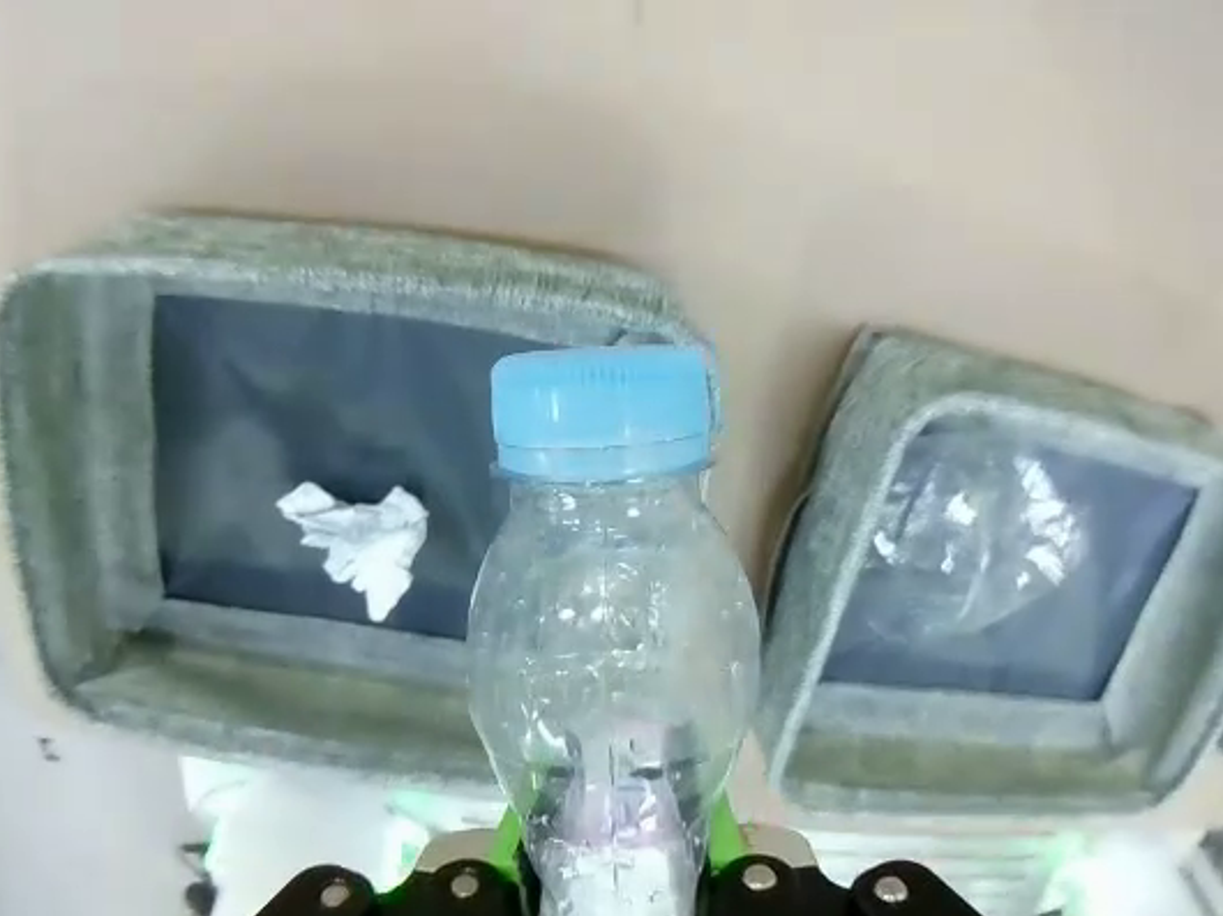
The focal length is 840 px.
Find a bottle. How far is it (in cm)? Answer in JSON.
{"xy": [612, 640], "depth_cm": 10.5}
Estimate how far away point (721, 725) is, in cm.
11.0
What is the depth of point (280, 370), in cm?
35.5
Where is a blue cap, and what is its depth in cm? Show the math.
Location: (612, 414)
Edges: (492, 418), (711, 409)
Span in the image = √((711 - 492)² + (418 - 409)²) = 219 px
Actual span ≈ 2.9 cm
Distance from the camera = focal length · actual span / span in the image = 840 · 2.9 / 219 = 11.1 cm
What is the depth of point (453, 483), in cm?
38.4
